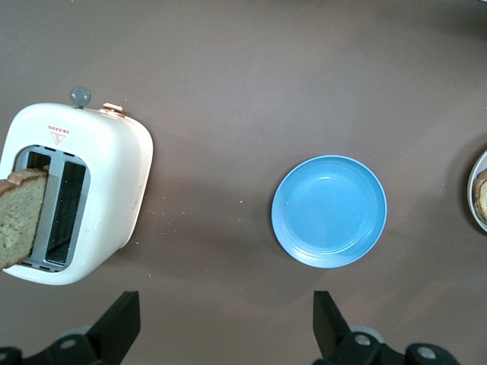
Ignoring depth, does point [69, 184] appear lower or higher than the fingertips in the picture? higher
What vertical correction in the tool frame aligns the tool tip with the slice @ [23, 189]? up 4 centimeters
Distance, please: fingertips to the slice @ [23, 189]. ~28 centimeters
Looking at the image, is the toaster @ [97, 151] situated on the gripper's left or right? left
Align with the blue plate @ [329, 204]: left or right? right
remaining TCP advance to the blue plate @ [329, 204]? ~36 centimeters
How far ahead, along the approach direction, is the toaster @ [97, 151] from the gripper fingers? ~19 centimeters
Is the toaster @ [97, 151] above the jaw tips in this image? yes
